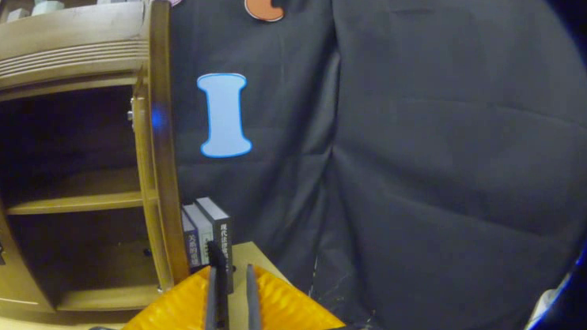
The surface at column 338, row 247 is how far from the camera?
43.6 in
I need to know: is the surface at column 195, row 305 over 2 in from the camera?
yes
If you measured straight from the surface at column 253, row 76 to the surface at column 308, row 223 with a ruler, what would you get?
28.5 in
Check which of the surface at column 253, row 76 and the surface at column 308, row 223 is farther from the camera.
the surface at column 308, row 223
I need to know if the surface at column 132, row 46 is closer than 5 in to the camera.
no
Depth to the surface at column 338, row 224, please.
43.6 in
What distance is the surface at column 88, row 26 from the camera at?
8.8 in
